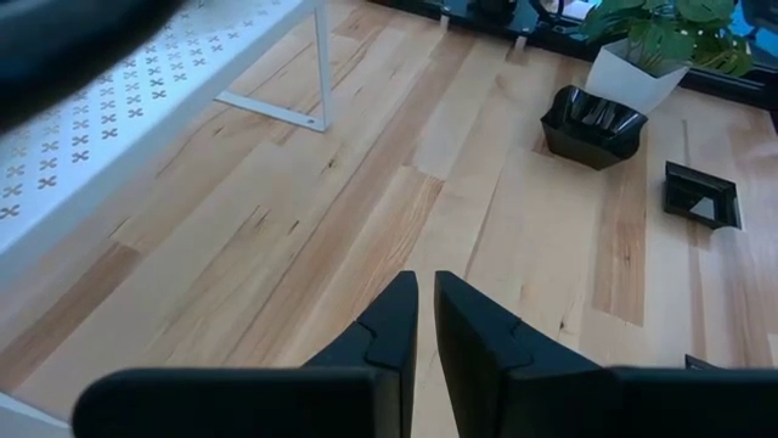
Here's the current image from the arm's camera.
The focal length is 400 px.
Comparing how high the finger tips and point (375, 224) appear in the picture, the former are lower.
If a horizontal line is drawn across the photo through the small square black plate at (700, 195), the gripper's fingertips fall below it.
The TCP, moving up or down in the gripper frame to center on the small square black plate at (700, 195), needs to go 4 cm down.
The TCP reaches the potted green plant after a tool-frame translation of 24 cm to the right, 9 cm up and 29 cm forward.
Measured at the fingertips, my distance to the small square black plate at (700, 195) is 38 cm.
